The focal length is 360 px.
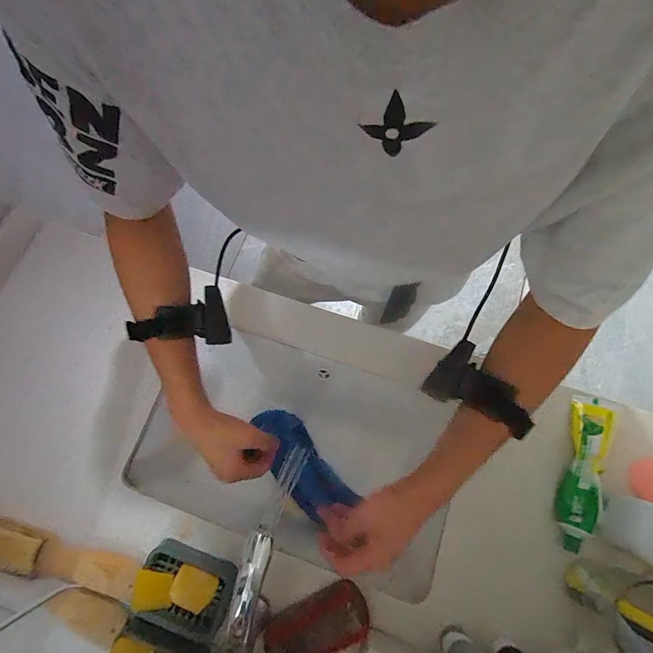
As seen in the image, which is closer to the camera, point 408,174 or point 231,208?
point 408,174

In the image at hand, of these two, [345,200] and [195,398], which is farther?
[195,398]

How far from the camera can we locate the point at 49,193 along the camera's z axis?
651mm

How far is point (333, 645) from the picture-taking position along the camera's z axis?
0.428 m

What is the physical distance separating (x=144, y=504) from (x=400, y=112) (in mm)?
574

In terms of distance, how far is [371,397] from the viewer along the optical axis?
1.818 feet

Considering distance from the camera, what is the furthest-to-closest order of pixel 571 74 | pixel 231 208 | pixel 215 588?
pixel 215 588 > pixel 231 208 > pixel 571 74

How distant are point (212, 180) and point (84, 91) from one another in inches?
3.91

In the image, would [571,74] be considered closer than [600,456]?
Yes

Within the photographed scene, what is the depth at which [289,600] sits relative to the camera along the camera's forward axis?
0.464 meters

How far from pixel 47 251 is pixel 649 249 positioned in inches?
33.80

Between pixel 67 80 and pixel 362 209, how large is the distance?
0.709ft

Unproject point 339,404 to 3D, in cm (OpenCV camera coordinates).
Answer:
(2.0, 12.6, 57.6)

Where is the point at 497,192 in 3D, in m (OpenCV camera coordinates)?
(0.116, -0.091, 0.243)

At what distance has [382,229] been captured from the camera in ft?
1.063

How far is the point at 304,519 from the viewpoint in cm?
54.0

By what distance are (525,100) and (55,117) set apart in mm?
315

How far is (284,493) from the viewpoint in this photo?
1.837 ft

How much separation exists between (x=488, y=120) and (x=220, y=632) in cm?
57.6

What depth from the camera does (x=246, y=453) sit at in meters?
0.437

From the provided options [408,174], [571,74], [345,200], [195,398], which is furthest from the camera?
[195,398]

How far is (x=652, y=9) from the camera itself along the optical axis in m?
0.148

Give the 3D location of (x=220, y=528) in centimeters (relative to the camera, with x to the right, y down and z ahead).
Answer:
(-15.4, 29.4, 52.1)
